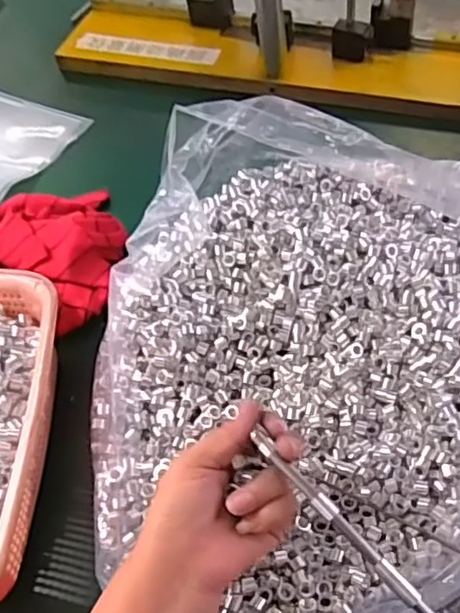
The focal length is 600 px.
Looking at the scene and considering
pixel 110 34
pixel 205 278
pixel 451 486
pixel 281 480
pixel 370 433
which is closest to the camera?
pixel 281 480

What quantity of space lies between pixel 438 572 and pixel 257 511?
13.7 cm

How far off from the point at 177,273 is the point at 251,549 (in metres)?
0.269

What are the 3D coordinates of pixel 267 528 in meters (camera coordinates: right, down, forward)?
(0.023, 0.139, 0.363)

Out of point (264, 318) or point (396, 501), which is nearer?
point (396, 501)

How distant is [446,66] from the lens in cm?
75.5

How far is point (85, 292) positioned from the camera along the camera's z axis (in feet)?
1.979

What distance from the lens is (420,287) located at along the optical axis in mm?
489

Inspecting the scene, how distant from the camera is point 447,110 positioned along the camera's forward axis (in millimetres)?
734

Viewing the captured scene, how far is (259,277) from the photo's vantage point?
1.778ft

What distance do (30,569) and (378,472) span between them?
0.866 ft

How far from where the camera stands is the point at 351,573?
380mm

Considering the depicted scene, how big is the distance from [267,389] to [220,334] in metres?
0.063

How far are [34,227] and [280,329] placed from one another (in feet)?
0.837

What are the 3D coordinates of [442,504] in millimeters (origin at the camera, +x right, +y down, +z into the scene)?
(150, 141, 398)

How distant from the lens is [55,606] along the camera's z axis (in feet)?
1.436

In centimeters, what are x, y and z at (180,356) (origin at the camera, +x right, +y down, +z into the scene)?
(-4.0, 4.3, 51.6)

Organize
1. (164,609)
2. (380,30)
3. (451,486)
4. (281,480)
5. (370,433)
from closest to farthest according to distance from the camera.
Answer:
(164,609)
(281,480)
(451,486)
(370,433)
(380,30)

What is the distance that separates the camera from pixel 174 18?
91.3 centimetres

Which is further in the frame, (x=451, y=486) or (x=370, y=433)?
(x=370, y=433)

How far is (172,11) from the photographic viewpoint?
3.016 feet

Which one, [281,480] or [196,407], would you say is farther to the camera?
[196,407]

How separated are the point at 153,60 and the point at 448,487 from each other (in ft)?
2.250
